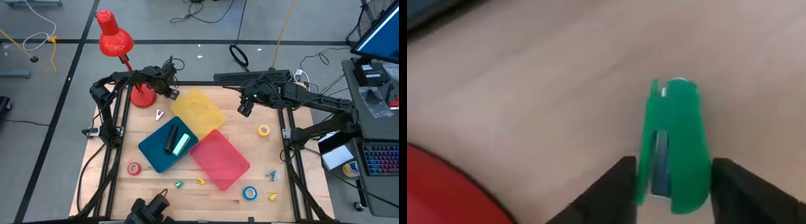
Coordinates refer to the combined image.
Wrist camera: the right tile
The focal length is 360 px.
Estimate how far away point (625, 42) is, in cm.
11.0
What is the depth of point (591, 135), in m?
0.116
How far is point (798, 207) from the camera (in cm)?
7.3
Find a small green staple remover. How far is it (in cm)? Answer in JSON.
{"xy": [674, 137], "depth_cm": 10.1}
